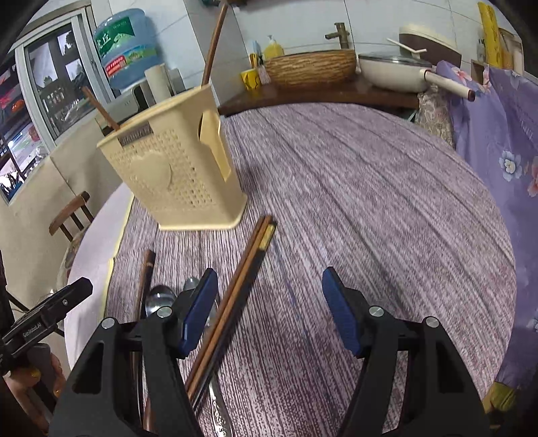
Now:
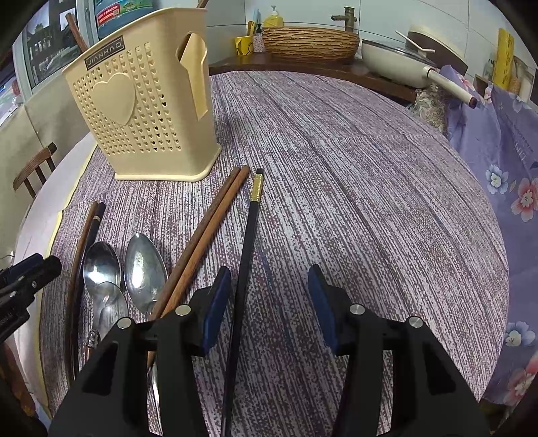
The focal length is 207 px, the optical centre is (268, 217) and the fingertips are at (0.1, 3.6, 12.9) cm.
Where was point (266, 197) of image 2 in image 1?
[288, 238]
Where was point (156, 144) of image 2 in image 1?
[194, 203]
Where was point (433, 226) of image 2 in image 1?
[432, 239]
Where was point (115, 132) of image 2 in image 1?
[156, 195]
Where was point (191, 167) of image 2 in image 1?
[225, 218]
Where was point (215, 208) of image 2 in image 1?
[248, 252]
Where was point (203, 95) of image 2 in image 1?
[225, 159]
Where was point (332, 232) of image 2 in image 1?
[340, 261]
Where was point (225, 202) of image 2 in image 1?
[255, 246]
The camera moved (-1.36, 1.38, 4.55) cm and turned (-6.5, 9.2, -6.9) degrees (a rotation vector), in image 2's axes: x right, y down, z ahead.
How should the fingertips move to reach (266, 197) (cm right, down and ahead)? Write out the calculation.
Same point in image 1: (288, 238)
Lens distortion: small
Without the rotation = (288, 238) rotated by (6.5, -9.2, 6.9) degrees = (253, 215)
Parallax in y = 215 - 197 = 18 px
Pixels from centre = 215 - 217 = -2 px
Depth = (focal length × move down - pixels from centre × move ahead) / parallax = (207 × 1.38 - (-2) × 4.55) / 18 = (285.66 - (-9.1)) / 18 = 294.76 / 18 = 16.4 cm
Right of the camera = (x - centre x) × depth / focal length = (266 - 268) × 16.4 / 207 = -0.2 cm
Down from the camera = (y - centre y) × depth / focal length = (197 - 217) × 16.4 / 207 = -1.6 cm
From the fingertips = (right, down, depth) - fingertips = (-0.2, -1.6, 16.4) - (0.1, 3.6, 12.9) = (-0.3, -5.2, 3.5) cm
Between the fingers? no
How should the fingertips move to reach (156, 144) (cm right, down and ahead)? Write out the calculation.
Same point in image 1: (194, 203)
Lens distortion: too large to triangulate
Estimated depth ≈ 15.7 cm
Right of the camera ≈ -10.0 cm
Down from the camera ≈ -6.5 cm
From the fingertips = (right, down, depth) - fingertips = (-10.0, -6.5, 15.7) - (0.1, 3.6, 12.9) = (-10.1, -10.1, 2.8) cm
Between the fingers? no
